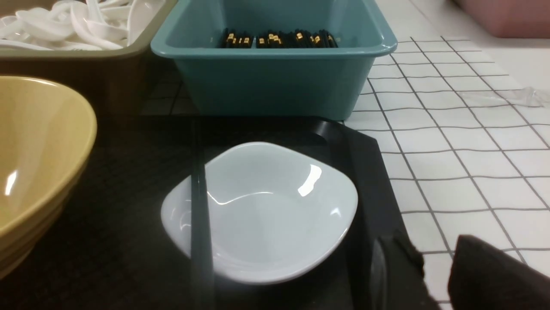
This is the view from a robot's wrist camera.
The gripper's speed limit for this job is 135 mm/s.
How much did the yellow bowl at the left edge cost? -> The photo can't show what the yellow bowl cost.
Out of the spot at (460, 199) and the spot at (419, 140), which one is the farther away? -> the spot at (419, 140)
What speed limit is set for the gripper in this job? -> The gripper's speed limit is 135 mm/s.
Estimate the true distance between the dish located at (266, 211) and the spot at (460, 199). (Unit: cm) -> approx 16.3 cm
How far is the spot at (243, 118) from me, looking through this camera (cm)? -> 39.8 cm, roughly.
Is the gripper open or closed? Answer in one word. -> Open
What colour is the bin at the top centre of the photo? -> The bin is teal.
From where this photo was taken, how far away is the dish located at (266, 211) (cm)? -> It's 30.5 cm away.
